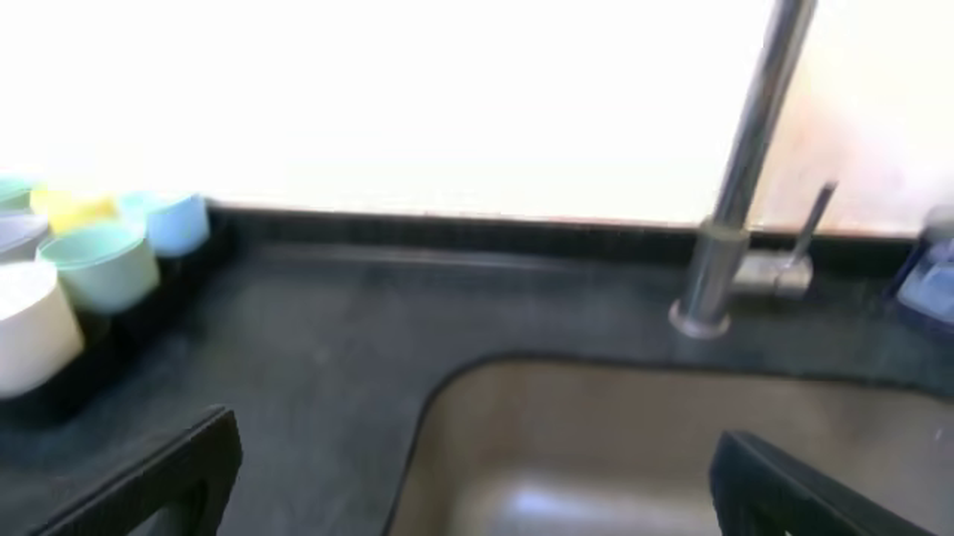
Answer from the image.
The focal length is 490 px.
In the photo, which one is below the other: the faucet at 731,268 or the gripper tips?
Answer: In the photo, the gripper tips are below the faucet at 731,268.
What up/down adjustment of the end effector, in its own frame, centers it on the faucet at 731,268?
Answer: The gripper should go 4 inches down.
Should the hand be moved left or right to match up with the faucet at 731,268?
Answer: Pretty sure it's right.
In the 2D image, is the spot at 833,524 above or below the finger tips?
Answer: In the 2D image, the spot at 833,524 is below the finger tips.
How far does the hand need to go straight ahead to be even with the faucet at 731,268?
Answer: The faucet at 731,268 is 10 inches ahead.
